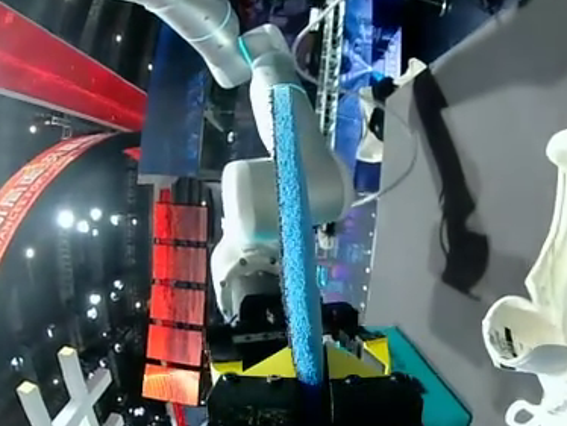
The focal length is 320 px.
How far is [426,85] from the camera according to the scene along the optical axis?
620 mm

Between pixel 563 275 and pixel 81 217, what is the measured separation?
19.235ft

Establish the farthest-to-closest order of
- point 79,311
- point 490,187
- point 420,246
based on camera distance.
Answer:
1. point 79,311
2. point 420,246
3. point 490,187

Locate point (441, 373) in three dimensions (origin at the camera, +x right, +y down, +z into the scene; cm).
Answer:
(26.8, 28.0, 45.7)

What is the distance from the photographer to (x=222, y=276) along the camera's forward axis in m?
0.365

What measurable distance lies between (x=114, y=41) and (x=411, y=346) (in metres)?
6.074

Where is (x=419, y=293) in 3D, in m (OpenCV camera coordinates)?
(0.275, 0.165, 0.602)

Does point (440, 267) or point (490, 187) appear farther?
point (440, 267)

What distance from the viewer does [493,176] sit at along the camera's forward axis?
38.1 cm

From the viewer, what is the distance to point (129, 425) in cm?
521.3

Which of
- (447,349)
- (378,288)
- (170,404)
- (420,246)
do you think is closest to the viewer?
(447,349)

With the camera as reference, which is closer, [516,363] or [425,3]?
[516,363]

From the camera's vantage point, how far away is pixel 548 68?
0.254m

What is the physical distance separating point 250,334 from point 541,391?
0.320m

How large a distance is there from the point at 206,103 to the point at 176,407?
22.343ft

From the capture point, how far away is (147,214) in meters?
6.177

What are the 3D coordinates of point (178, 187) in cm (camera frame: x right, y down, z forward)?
(-211.4, -52.1, 618.3)

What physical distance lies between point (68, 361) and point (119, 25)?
5579mm

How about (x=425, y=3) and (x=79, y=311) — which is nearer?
(x=425, y=3)

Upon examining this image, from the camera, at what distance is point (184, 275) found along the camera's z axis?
20.444 ft

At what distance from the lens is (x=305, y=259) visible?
92mm

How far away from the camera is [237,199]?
1.262 ft

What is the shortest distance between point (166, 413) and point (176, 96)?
7095 millimetres
